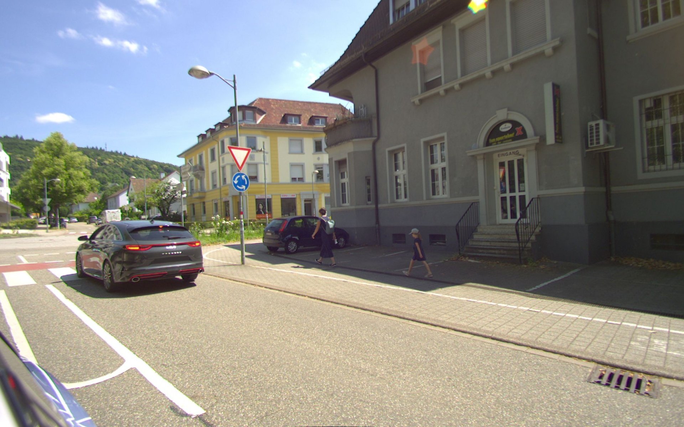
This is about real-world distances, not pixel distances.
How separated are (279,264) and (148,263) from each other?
16.4 feet

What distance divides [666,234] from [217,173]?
4238cm

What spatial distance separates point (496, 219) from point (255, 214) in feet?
107

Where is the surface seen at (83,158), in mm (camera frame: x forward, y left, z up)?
(52234, 37212, 7627)

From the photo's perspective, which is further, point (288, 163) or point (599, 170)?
point (288, 163)

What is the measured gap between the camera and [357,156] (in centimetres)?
1615

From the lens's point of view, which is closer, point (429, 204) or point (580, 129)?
point (580, 129)

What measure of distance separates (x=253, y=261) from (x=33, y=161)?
64.1 metres

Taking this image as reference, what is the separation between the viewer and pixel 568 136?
9585 millimetres

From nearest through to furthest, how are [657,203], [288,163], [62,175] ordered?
[657,203], [288,163], [62,175]

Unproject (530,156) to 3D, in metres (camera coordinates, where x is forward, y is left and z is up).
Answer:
(10.33, -5.65, 1.58)

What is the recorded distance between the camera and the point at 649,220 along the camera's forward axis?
9403mm

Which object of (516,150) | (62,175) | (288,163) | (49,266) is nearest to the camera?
(516,150)

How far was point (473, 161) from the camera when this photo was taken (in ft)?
39.1

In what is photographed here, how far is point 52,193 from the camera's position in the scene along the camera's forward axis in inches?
1871

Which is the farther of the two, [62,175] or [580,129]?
[62,175]

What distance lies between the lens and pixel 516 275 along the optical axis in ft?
27.5

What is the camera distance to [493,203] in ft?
38.0

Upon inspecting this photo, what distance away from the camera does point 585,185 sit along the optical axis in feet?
30.5

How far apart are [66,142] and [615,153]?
62894 millimetres

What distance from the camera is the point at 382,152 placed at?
15.6 m

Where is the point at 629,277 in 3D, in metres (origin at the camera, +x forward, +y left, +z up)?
(7.68, -6.33, -1.37)

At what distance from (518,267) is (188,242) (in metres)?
8.01
